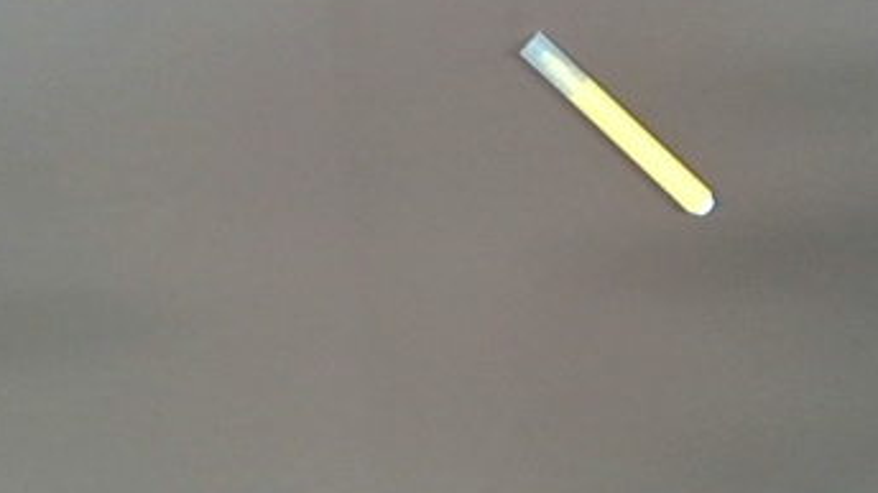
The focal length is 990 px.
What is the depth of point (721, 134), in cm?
51.9
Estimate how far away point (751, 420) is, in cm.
56.4
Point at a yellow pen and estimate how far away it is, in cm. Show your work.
Position in the image: (621, 126)
Edge pixels: (527, 41), (710, 211)
Apparent span = √((710 - 527)² + (211 - 41)²) = 250 px
Real span ≈ 13.4 cm
Distance = focal length · real span / apparent span = 990 · 13.4 / 250 = 53.1 cm
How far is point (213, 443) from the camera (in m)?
0.58
